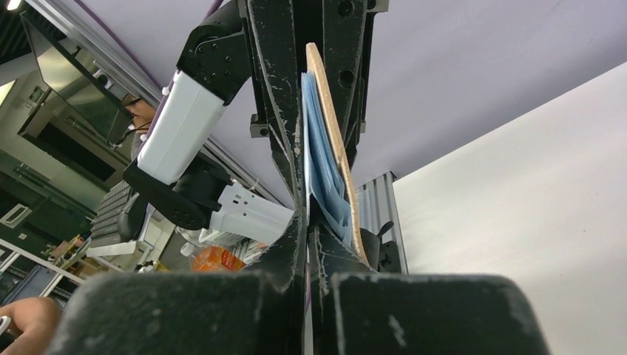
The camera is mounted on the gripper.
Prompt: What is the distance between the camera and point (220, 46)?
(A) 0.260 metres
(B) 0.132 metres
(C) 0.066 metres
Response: A

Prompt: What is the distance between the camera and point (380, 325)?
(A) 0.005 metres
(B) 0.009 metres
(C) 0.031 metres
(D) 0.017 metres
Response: C

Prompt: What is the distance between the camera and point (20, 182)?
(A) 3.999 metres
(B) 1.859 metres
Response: A

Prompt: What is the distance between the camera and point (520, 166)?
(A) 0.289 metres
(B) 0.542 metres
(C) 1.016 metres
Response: B

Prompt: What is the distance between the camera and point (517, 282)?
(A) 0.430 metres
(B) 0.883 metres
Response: A

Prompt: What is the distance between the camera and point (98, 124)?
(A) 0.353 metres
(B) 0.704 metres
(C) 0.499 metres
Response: B

